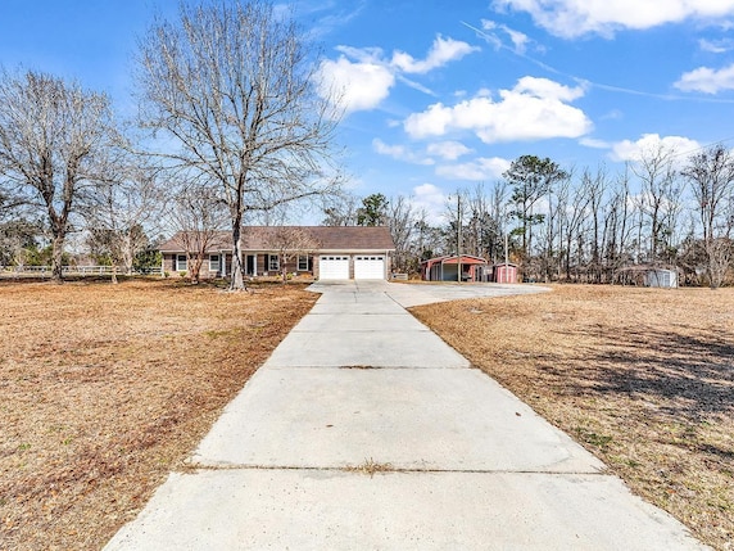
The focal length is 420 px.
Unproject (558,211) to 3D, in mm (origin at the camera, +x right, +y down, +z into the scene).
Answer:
(17695, -5936, 39392)

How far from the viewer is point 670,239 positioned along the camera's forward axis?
1358 inches

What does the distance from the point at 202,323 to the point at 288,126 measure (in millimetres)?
9112

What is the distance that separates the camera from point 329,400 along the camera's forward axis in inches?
153

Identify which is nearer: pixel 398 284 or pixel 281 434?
pixel 281 434

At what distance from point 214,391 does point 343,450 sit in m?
1.97

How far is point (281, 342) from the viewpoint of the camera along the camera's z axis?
6.74 metres

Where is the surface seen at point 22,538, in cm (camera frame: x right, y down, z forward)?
(-159, 121, 186)

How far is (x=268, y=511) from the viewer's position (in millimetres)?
2100

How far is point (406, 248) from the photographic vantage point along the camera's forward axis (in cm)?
4726

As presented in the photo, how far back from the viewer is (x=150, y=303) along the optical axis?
12.7m

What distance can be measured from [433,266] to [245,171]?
835 inches

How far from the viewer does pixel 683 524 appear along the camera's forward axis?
2.10 m

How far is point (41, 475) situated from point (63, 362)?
3503mm

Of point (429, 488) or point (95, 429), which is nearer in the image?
point (429, 488)

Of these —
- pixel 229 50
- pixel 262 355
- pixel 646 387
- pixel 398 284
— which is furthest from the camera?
pixel 398 284

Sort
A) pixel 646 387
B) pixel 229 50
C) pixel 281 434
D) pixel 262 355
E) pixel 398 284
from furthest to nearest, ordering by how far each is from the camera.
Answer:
pixel 398 284
pixel 229 50
pixel 262 355
pixel 646 387
pixel 281 434

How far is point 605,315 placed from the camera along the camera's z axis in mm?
10200

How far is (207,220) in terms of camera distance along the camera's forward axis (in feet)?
71.5

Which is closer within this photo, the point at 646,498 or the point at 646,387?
the point at 646,498

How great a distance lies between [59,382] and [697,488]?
5.59m

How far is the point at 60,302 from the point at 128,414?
12030 mm

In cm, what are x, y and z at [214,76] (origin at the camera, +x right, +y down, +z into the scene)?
(-559, -729, 1511)
